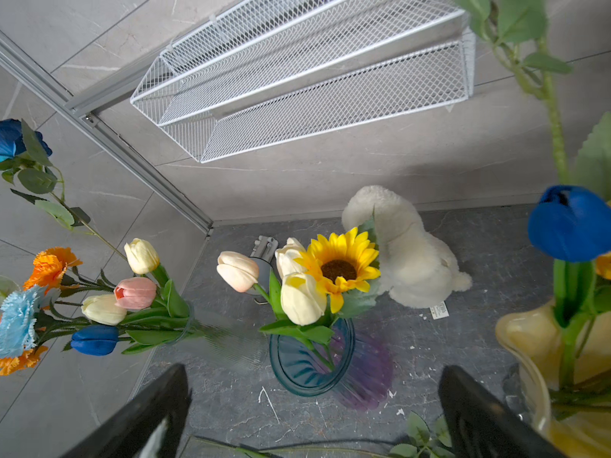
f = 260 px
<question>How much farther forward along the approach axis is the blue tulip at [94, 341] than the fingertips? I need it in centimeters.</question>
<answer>Roughly 14.1 cm.</answer>
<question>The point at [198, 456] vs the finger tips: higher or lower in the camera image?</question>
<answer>In the camera image, the point at [198, 456] appears lower than the finger tips.</answer>
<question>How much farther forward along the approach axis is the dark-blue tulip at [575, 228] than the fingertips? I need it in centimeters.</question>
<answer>Roughly 5.7 cm.</answer>
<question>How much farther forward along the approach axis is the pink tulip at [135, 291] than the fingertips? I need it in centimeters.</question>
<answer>Roughly 16.7 cm.</answer>
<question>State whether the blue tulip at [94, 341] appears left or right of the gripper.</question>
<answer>Pretty sure it's left.</answer>
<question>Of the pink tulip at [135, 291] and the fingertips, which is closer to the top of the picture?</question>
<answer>The pink tulip at [135, 291] is nearer the top of the picture than the fingertips.</answer>
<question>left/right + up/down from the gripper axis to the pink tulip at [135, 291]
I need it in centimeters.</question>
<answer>Move 21.1 cm left and 10.1 cm down.</answer>
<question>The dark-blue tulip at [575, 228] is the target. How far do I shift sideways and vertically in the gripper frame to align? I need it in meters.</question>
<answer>It's 0.132 m right and 0.029 m up.</answer>
